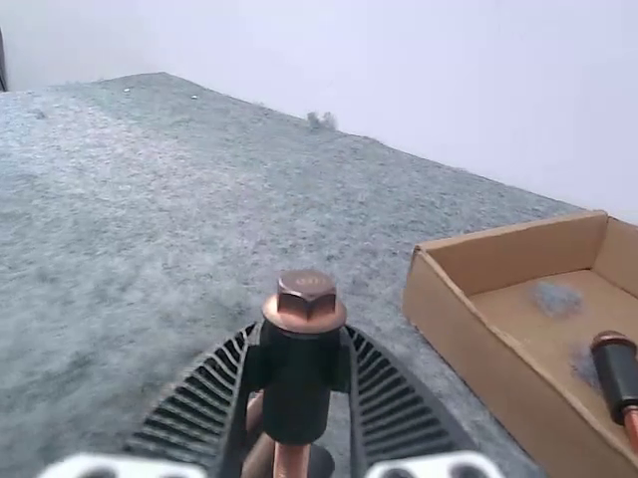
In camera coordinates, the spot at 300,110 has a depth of 0.533 meters.
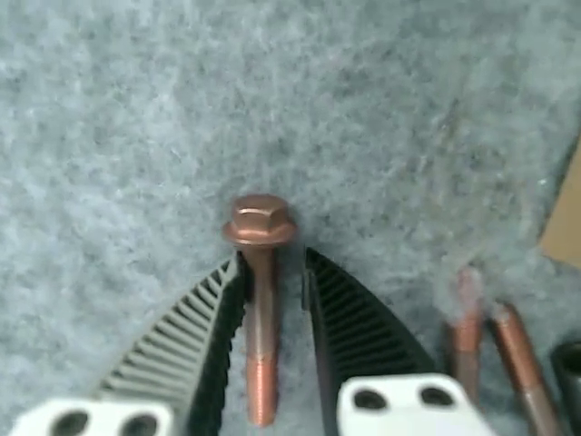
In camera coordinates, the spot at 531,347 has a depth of 0.136 meters.
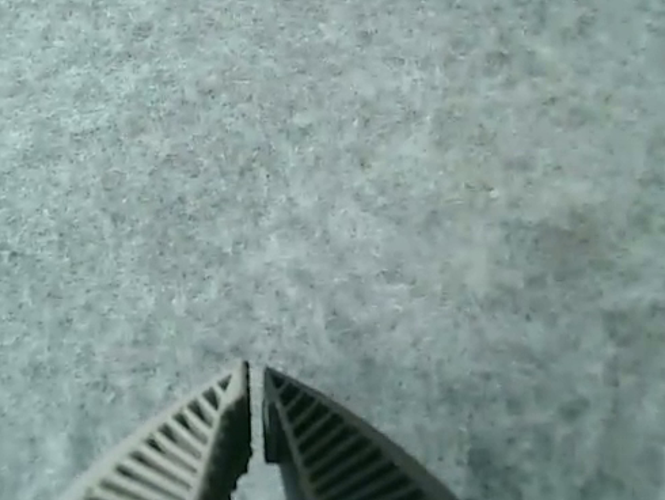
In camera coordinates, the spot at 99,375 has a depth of 0.163 meters.
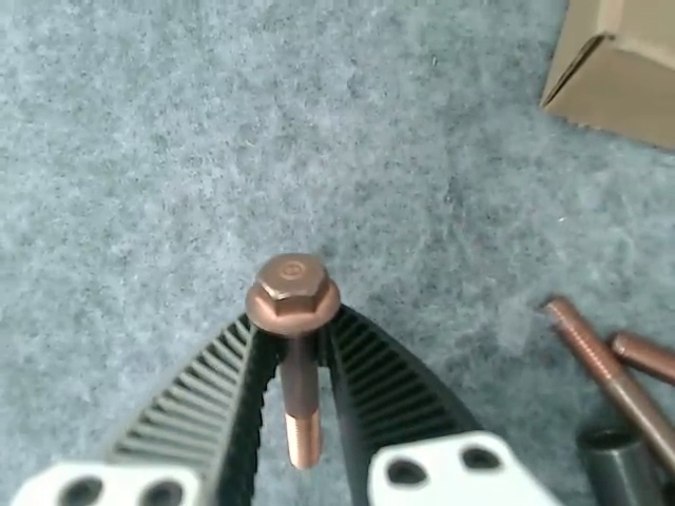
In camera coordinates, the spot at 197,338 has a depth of 0.156 meters.
